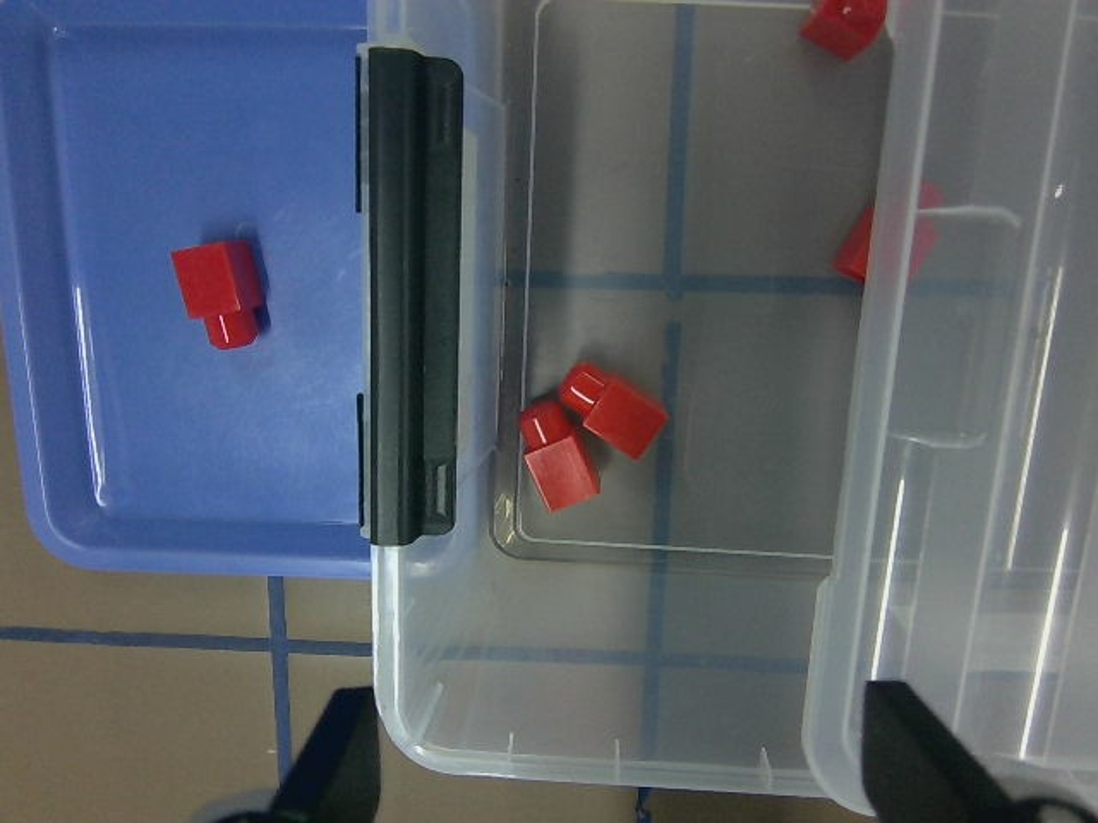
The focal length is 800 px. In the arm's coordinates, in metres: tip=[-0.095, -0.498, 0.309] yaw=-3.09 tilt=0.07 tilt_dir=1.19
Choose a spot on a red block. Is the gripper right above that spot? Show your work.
Red block: at (615, 410)
Spot straight below the gripper: (595, 432)
Gap right in the image: about 0.011 m
Gap up in the image: about 0.010 m
Image right, in the arm's axes = (cos(yaw), sin(yaw)) = (cos(-3.09), sin(-3.09)) = (-0.999, -0.052)
Image up, in the arm's axes = (-sin(yaw), cos(yaw)) = (0.052, -0.999)
Move = gap right * image right + gap up * image up = 0.011 * (-0.999, -0.052) + 0.010 * (0.052, -0.999) = (-0.010, -0.011) m
New position = tip + move = (-0.095, -0.498) + (-0.010, -0.011) = (-0.105, -0.509) m
Distance to move = sqrt((-0.010)^2 + (-0.011)^2) = 0.015 m
Lined up (within 0.02 m)? 0.015 < 0.02, so yes
